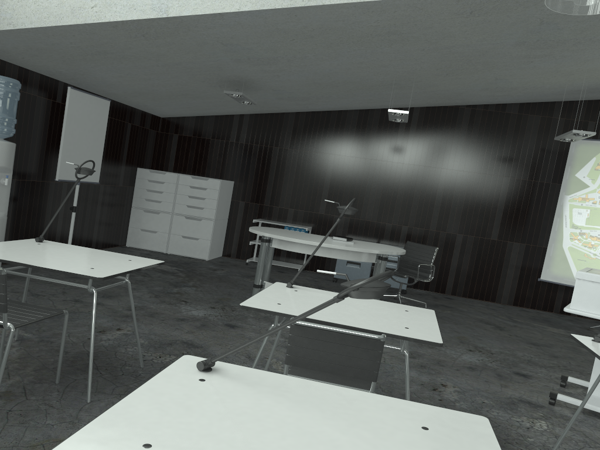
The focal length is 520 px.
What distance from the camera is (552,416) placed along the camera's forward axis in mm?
3324

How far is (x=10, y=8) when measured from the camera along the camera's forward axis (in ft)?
13.2

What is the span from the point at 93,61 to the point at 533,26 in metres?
3.87

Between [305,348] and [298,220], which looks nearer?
[305,348]

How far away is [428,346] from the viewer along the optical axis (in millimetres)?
4550

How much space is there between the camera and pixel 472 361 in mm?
4299

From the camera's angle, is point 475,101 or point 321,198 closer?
point 475,101

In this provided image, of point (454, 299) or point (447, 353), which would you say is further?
point (454, 299)

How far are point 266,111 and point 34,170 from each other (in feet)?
11.0

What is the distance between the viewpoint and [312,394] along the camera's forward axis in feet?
4.72

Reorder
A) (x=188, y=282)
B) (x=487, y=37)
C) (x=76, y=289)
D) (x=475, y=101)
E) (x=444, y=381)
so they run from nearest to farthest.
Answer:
(x=444, y=381) < (x=487, y=37) < (x=76, y=289) < (x=188, y=282) < (x=475, y=101)

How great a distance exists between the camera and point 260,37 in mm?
4262

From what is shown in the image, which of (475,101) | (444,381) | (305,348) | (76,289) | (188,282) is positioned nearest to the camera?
(305,348)

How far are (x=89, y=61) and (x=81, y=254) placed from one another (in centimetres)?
269

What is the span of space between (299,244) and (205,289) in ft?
4.29

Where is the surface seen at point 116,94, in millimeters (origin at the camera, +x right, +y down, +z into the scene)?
(-2249, -1603, 6360)

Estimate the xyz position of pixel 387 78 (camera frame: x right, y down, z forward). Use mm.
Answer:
(957, -1603, 5674)

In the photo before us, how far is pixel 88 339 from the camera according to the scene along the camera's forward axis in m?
3.50

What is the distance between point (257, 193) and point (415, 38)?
4.01 m

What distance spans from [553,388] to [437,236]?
3.66 m

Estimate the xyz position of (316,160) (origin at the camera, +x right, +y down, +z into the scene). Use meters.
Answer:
(0.25, -0.95, 7.66)

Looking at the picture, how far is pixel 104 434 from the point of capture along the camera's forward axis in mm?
1072

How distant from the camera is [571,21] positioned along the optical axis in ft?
13.0
